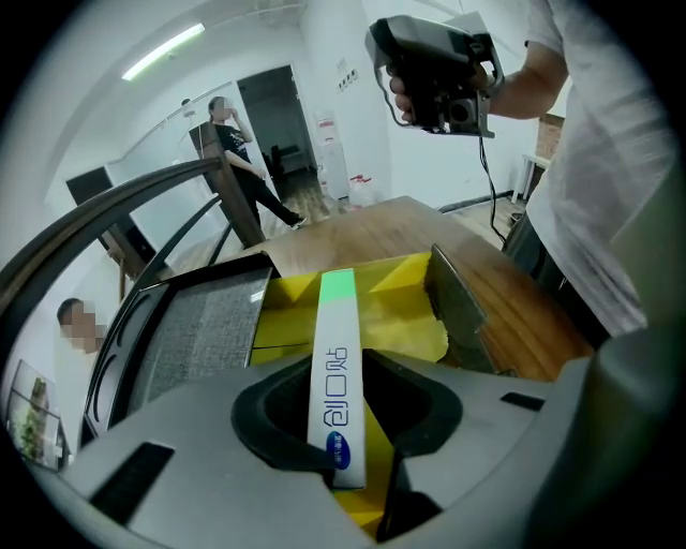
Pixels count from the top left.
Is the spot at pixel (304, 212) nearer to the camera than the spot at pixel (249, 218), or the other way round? The spot at pixel (249, 218)
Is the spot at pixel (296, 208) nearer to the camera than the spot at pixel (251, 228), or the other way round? The spot at pixel (251, 228)
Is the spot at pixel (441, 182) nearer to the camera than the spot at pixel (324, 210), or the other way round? The spot at pixel (441, 182)
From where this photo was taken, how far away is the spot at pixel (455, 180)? About 1.52 metres
